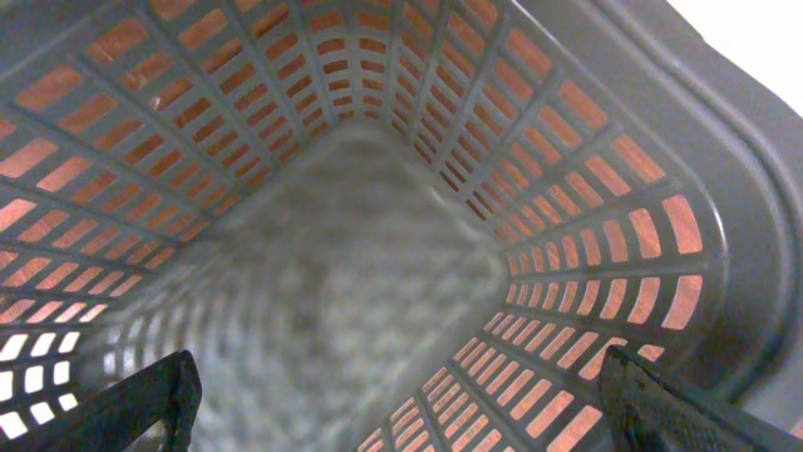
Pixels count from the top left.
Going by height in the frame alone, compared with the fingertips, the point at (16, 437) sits lower.
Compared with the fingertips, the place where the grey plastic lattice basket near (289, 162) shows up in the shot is higher.
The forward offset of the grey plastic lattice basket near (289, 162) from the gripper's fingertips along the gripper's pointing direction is 30.0 centimeters.
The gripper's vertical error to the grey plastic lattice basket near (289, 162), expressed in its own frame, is 4.2 centimeters down.
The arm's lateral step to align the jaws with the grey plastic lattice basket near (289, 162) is 10.7 centimeters left.
